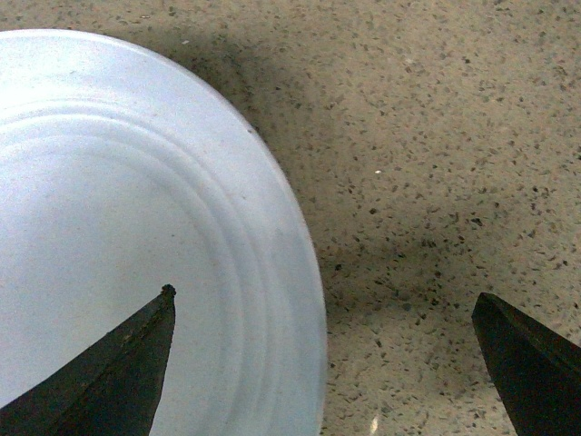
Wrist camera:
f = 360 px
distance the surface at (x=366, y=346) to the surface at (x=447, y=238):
4.9 centimeters
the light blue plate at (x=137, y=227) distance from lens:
13.5 centimeters
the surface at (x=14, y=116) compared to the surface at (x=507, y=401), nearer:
the surface at (x=507, y=401)
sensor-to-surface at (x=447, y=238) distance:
13.3 centimeters
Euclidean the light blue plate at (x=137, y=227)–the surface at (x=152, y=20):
9.9 centimeters
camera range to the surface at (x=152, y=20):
16.4 centimeters
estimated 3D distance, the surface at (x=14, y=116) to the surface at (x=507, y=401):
19.2 centimeters
